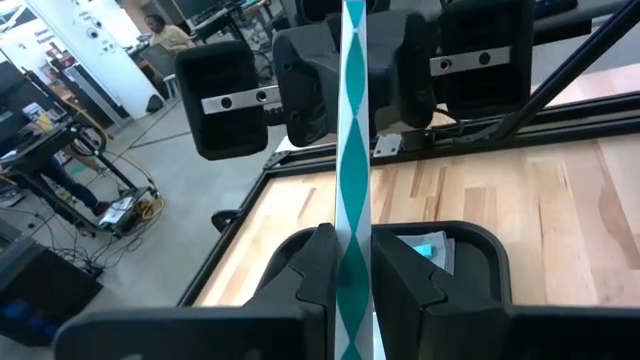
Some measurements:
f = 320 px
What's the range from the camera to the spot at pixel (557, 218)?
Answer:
around 0.40m
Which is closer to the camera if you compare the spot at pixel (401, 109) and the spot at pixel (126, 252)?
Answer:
the spot at pixel (401, 109)
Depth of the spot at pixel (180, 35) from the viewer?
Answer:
around 4.08m
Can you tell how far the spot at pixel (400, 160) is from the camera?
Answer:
around 0.61m
